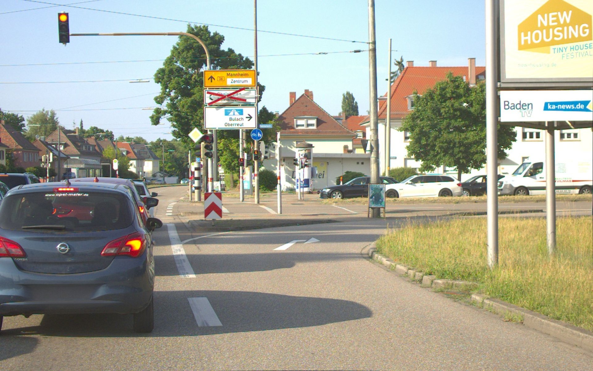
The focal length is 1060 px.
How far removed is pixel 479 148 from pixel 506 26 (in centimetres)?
6433

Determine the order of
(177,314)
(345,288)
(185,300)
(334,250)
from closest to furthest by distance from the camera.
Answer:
(177,314) < (185,300) < (345,288) < (334,250)

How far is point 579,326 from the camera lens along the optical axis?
34.6ft

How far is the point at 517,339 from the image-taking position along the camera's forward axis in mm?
10476

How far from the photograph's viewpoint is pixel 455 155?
7980 centimetres

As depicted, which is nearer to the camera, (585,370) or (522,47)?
(585,370)

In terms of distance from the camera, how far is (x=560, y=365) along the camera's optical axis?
9157mm

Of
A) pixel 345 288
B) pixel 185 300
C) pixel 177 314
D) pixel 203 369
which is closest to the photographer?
pixel 203 369

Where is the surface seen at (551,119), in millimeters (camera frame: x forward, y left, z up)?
(15718, -3817, 912)

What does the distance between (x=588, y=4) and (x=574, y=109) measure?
156 cm

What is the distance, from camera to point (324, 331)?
1087 cm

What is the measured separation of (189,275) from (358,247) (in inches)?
311

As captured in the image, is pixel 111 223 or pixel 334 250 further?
pixel 334 250

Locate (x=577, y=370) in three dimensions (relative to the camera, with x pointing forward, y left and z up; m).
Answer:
(8.89, -2.38, -1.57)

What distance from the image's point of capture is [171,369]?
27.9ft

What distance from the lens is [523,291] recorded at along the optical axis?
12875 millimetres

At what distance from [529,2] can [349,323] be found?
660 centimetres

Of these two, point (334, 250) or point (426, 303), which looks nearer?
point (426, 303)

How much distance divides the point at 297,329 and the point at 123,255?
207cm

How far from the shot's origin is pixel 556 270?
1505 cm

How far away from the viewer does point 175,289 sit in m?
14.6

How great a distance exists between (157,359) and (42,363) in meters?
0.96

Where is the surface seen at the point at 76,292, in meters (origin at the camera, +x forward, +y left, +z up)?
(9.67, 2.00, -1.00)
